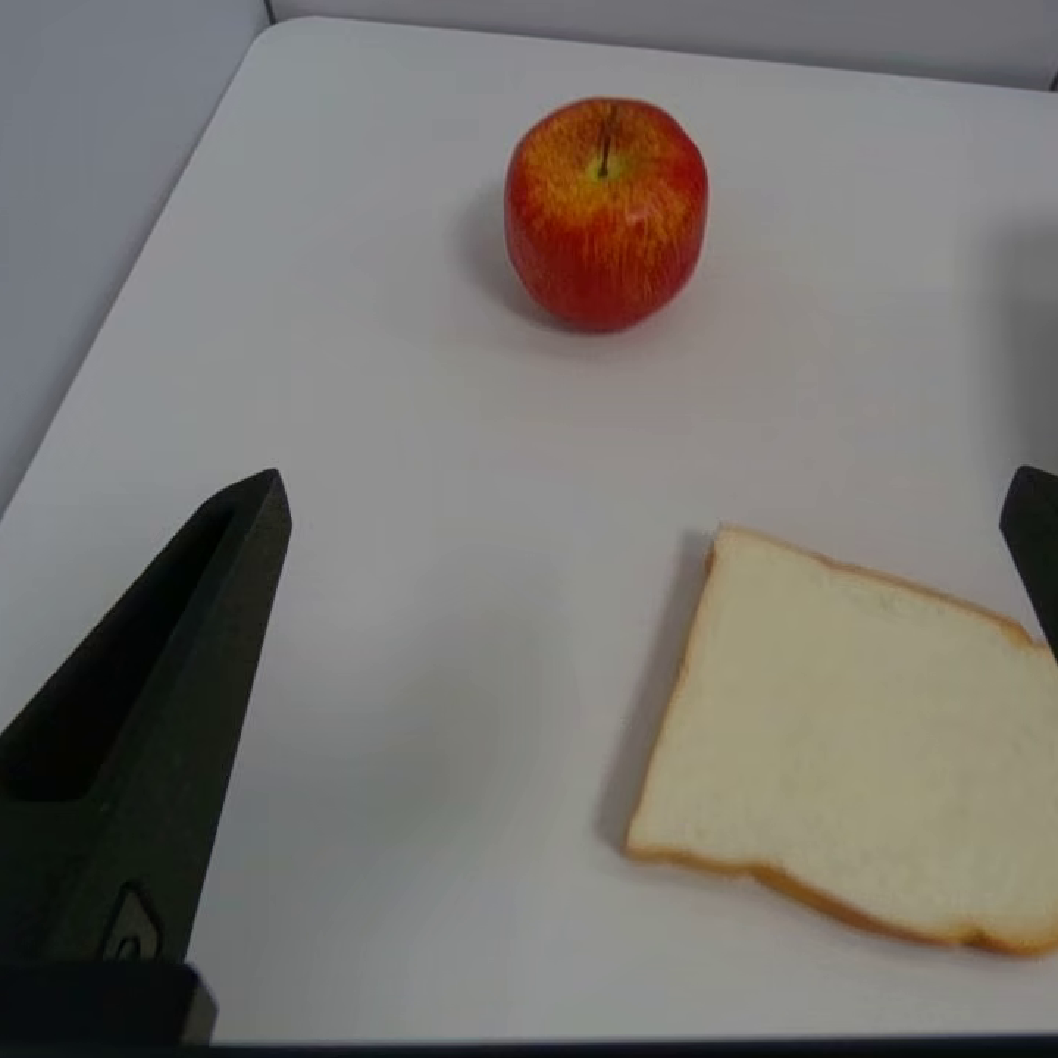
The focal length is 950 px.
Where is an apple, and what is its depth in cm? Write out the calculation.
Position in the image: (609, 185)
Edges: (606, 99), (606, 329)
Size in the image = 329 − 99 = 230 px
True size ≈ 8.2 cm
Distance = focal length × true size ÷ size in the image = 950 × 8.2 ÷ 230 = 33.9 cm
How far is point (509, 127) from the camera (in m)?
0.443
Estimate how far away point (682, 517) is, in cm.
33.9
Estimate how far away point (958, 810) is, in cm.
27.0
